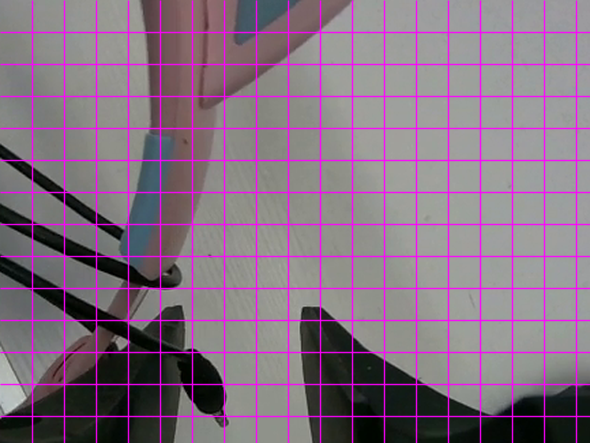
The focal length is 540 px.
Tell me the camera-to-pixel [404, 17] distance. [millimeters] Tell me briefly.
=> The range from the camera to pixel [404, 17] is 361 millimeters.
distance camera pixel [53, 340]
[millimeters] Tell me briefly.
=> The camera is separated from pixel [53, 340] by 293 millimeters.
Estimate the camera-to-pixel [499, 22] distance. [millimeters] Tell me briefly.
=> The distance from the camera to pixel [499, 22] is 379 millimeters.
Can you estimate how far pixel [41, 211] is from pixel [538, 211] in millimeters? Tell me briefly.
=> The distance separating pixel [538, 211] and pixel [41, 211] is roughly 321 millimeters.
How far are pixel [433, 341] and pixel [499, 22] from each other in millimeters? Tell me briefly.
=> distance from pixel [433, 341] to pixel [499, 22] is roughly 220 millimeters
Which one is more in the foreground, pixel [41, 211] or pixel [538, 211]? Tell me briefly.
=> Checking pixel [41, 211] against pixel [538, 211], the one with less depth is pixel [41, 211].
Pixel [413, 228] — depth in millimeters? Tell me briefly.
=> Pixel [413, 228] is at a depth of 354 millimeters.
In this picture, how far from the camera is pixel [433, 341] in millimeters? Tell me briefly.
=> Looking through the camera, pixel [433, 341] is about 352 millimeters away.
